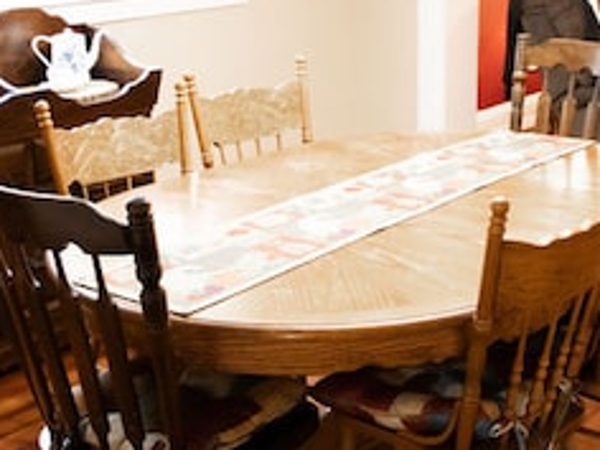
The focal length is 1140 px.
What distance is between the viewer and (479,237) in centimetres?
234

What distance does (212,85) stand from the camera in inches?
185

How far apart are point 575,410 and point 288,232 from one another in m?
0.69

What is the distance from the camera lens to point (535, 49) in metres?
3.50

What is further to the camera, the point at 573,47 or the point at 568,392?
the point at 573,47

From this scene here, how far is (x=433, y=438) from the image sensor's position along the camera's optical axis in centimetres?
217

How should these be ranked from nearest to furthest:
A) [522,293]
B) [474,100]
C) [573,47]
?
1. [522,293]
2. [573,47]
3. [474,100]

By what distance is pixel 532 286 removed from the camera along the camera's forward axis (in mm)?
1948

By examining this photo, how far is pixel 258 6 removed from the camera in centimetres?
484

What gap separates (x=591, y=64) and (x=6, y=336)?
1.96 metres

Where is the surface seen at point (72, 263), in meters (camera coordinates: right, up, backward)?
(-0.44, -0.07, -2.22)

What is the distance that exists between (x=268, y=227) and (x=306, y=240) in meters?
0.12

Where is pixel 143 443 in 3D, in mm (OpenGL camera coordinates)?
(-274, -382, -2036)

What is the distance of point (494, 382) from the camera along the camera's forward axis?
227 centimetres

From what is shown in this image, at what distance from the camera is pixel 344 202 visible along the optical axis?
8.57 feet

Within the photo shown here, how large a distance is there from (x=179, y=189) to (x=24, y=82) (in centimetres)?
131

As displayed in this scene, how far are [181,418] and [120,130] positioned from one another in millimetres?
1001

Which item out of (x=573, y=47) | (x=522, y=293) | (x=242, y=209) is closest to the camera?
(x=522, y=293)

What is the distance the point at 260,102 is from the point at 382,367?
1195 millimetres

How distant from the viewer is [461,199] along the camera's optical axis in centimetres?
261

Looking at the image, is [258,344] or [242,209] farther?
[242,209]

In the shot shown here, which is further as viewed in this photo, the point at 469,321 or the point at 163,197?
the point at 163,197

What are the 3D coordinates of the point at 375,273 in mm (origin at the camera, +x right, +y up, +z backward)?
(143, -90, -2171)
